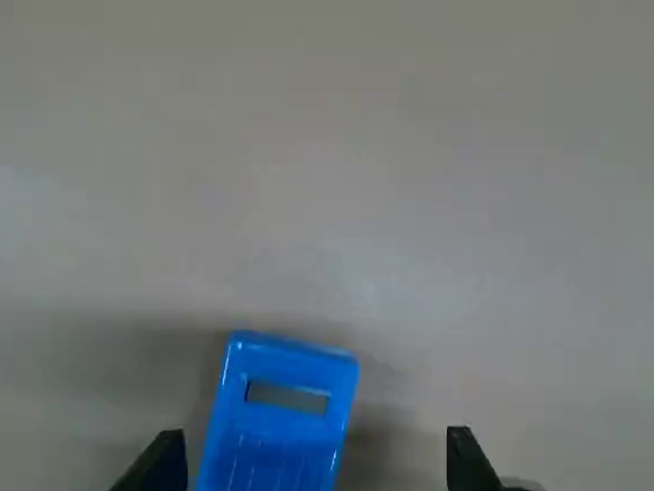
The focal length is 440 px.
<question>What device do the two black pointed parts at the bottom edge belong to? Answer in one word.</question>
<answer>Gripper</answer>
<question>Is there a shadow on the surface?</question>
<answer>Yes, there is.</answer>
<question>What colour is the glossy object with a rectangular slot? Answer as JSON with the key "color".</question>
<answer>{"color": "blue"}</answer>
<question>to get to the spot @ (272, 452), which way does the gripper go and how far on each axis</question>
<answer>Left 17 mm, down 10 mm, forward 3 mm</answer>
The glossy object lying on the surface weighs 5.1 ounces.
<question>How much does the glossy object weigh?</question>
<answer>It weighs 5.1 ounces.</answer>
